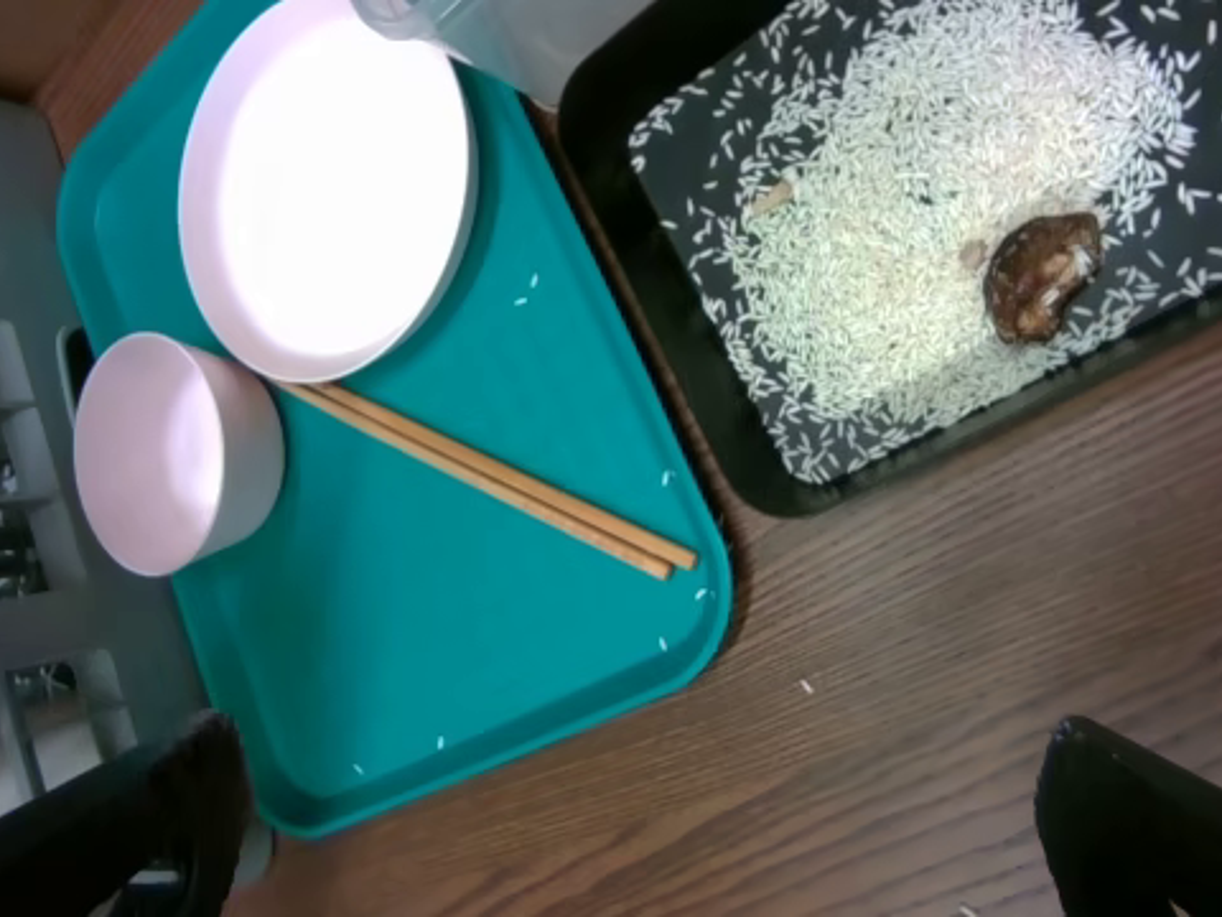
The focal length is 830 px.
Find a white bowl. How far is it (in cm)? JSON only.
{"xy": [179, 436], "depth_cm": 44.2}
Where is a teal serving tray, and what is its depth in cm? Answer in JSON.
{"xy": [423, 635], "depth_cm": 39.2}
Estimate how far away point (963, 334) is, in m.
0.285
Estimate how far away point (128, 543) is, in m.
0.421
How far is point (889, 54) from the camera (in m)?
0.293
